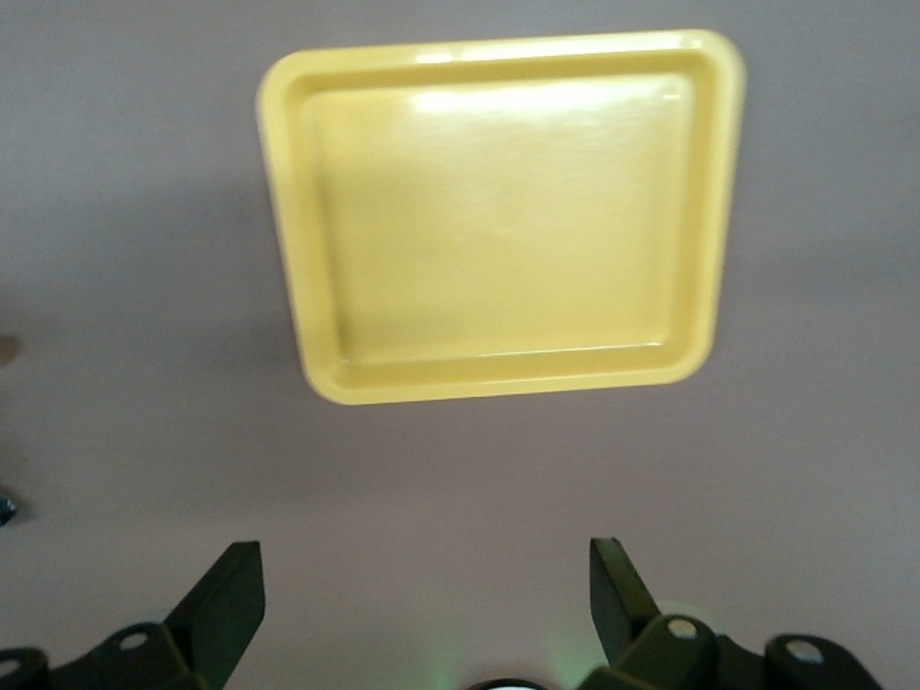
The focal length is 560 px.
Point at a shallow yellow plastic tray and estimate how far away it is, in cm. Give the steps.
Pixel: (503, 209)
Opposite edges: (279, 230), (727, 203)
Size in the image = sqrt((727 - 279)^2 + (230 - 203)^2) = 449 px
Physical size ≈ 33.6 cm
Distance from the camera = focal length * physical size / size in the image = 560 * 33.6 / 449 = 41.9 cm
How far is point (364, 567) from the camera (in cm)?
56.2
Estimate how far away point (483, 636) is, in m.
0.603
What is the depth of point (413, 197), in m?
0.428
